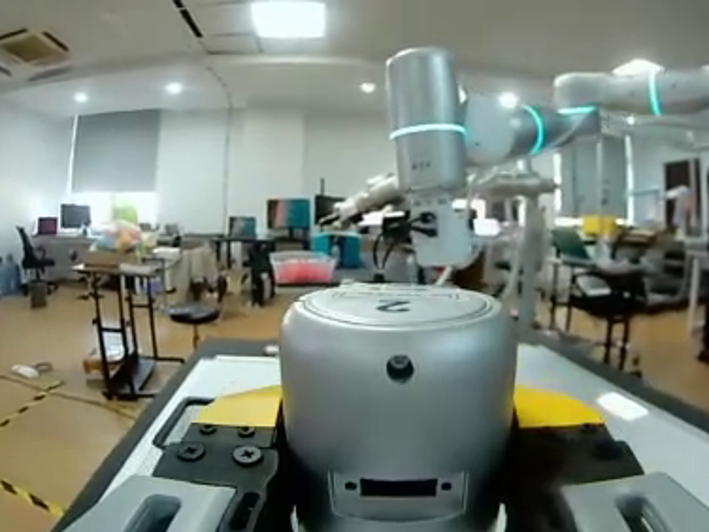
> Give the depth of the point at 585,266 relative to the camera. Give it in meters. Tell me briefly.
Looking through the camera, the point at 585,266 is about 2.103 m away.
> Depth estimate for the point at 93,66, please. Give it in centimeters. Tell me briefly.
Along the camera's viewing axis, the point at 93,66 is 329.1 cm out.
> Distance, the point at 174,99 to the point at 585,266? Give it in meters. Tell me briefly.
As the crow flies, the point at 174,99 to the point at 585,266 is 4.697 m.
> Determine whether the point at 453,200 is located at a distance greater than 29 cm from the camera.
yes
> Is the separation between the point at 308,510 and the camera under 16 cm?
yes
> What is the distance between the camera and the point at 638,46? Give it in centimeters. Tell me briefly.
The point at 638,46 is at a depth of 260.9 cm.
